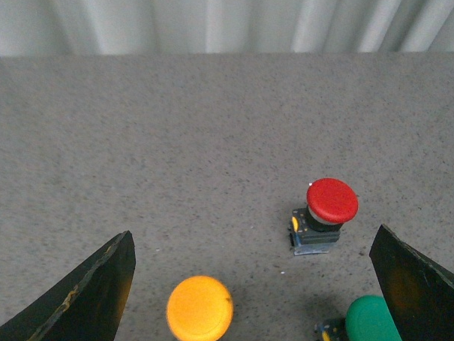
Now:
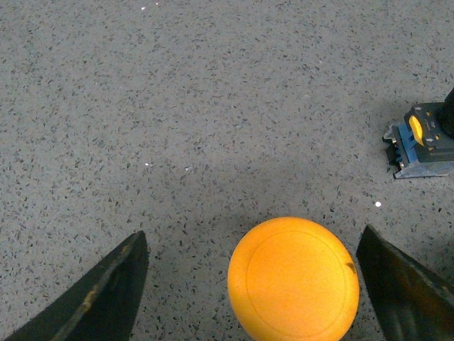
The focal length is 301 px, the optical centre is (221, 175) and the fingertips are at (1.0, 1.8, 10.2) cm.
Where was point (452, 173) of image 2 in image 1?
[331, 251]
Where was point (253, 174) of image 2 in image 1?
[201, 253]
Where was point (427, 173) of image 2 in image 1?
[313, 251]
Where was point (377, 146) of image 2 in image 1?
[284, 233]
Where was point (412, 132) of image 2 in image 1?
[293, 226]
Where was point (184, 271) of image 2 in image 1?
[150, 320]
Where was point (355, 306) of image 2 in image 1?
[228, 321]
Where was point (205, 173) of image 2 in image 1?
[170, 253]
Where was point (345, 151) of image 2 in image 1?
[263, 237]
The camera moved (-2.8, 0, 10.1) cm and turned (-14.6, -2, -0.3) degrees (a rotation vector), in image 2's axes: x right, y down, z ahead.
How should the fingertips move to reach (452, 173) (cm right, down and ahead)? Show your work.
Same point in image 1: (331, 251)
Lens distortion: small
Corrected for the turn = (331, 251) rotated by (14.6, 2, 0.3) degrees = (339, 174)
Disparity in x = 339 - 452 = -113 px
Pixels from centre = 339 - 221 = 118 px
Depth = (focal length * move right - pixels from centre * move ahead) / disparity = (301 * (-2.8) - 118 * 10.1) / (-113) = (-842.8 - 1191.8) / (-113) = -2034.6 / (-113) = 18.0 cm
Right of the camera ≈ 14.1 cm
Down from the camera ≈ -0.1 cm
From the fingertips = (right, down, depth) - fingertips = (14.1, -0.1, 18.0) - (1.0, 1.8, 10.2) = (13.1, -1.9, 7.8) cm
If I closed now, would that point be between the fingertips? no
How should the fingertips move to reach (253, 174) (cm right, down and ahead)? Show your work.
Same point in image 1: (201, 253)
Lens distortion: small
Corrected for the turn = (201, 253) rotated by (14.6, 2, 0.3) degrees = (212, 174)
Disparity in x = 212 - 253 = -41 px
Pixels from centre = 212 - 221 = -9 px
Depth = (focal length * move right - pixels from centre * move ahead) / disparity = (301 * (-2.8) - (-9) * 10.1) / (-41) = (-842.8 - (-90.9)) / (-41) = -751.9 / (-41) = 18.3 cm
Right of the camera = (x - centre x) * depth / focal length = (253 - 221) * 18.3 / 301 = 1.9 cm
Down from the camera = (y - centre y) * depth / focal length = (174 - 175) * 18.3 / 301 = -0.1 cm
From the fingertips = (right, down, depth) - fingertips = (1.9, -0.1, 18.3) - (1.0, 1.8, 10.2) = (0.9, -1.9, 8.1) cm
If I closed now, would that point be between the fingertips? no
